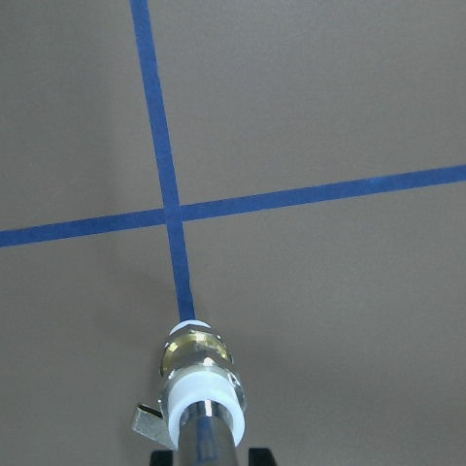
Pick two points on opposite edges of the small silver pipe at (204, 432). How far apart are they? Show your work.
Physical size ≈ 2.0 cm
Opposite edges: (180, 432), (231, 432)
Size in pixels = 231 - 180 = 51 px
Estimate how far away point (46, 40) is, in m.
0.26
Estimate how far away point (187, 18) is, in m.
0.26
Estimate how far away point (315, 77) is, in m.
0.27
